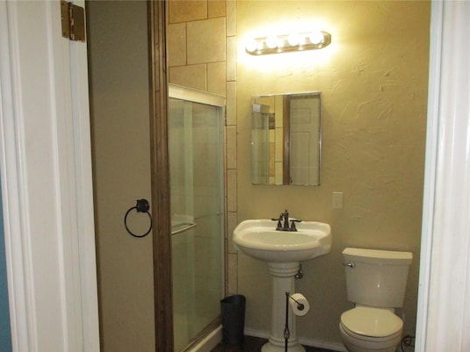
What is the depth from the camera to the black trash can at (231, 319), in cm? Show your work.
Edges: (233, 294), (233, 344)
Physical size across the line of sight ≈ 37.1 cm
Apparent size = 344 − 294 = 50 px
Focal length ≈ 450 px
Distance = focal length × physical size / apparent size = 450 × 37.1 / 50 = 333.9 cm
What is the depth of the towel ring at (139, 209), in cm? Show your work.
Edges: (139, 199), (139, 238)
Physical size across the line of sight ≈ 19.5 cm
Apparent size = 238 − 199 = 39 px
Distance = focal length × physical size / apparent size = 450 × 19.5 / 39 = 225.0 cm
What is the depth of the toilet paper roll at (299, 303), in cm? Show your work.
Edges: (299, 293), (299, 316)
Physical size across the line of sight ≈ 13.7 cm
Apparent size = 316 − 293 = 23 px
Distance = focal length × physical size / apparent size = 450 × 13.7 / 23 = 268.0 cm
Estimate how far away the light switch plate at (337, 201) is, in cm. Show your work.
Edges: (337, 191), (337, 209)
Physical size across the line of sight ≈ 11.8 cm
Apparent size = 209 − 191 = 18 px
Distance = focal length × physical size / apparent size = 450 × 11.8 / 18 = 295.0 cm
